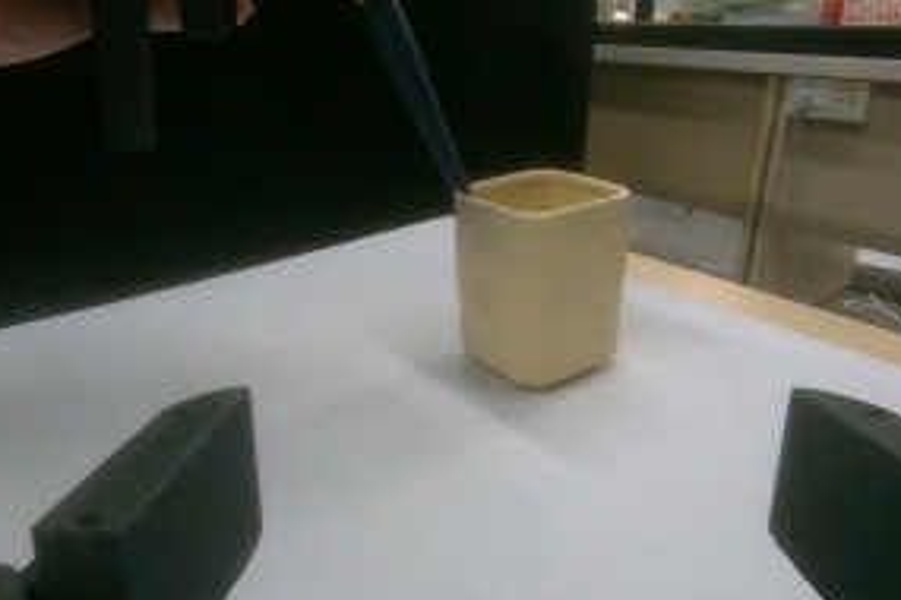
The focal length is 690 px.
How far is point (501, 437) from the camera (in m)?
0.374
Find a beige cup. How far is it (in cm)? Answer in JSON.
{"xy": [542, 219], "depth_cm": 35.7}
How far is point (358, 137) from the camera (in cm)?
113.3
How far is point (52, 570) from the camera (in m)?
0.065
